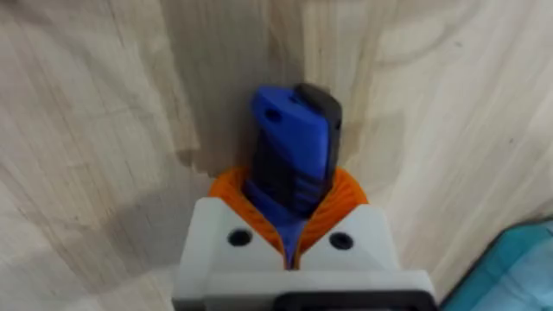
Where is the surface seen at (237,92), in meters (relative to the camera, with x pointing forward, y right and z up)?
(0.171, -0.023, 0.032)

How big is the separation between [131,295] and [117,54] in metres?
0.24

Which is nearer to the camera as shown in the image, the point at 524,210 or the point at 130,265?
the point at 130,265

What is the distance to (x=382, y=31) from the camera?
0.16 metres

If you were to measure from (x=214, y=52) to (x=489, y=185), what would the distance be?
279 millimetres

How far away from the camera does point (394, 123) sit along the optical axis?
21.2cm

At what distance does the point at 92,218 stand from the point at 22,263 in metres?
0.07

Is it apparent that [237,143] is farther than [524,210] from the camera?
No

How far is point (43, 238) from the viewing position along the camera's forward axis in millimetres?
217

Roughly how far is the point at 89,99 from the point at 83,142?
2.9 centimetres

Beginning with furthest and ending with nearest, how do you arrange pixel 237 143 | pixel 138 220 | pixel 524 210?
pixel 524 210
pixel 138 220
pixel 237 143

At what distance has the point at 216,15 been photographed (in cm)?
14.2

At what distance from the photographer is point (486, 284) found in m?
0.35

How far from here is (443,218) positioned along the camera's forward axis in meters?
0.32

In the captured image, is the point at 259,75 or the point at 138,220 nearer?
the point at 259,75

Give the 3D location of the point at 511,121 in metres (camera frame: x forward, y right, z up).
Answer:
(0.237, 0.173, 0.022)

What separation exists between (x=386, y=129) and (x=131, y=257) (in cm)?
22.1

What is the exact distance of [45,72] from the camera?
14.3 cm

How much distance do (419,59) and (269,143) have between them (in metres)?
0.10

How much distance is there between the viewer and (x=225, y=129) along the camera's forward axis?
0.19m

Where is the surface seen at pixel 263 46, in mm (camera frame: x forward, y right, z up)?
(156, -8, 52)

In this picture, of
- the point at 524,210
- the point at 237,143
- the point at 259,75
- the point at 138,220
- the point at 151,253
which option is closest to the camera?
the point at 259,75

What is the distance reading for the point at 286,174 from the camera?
165 mm
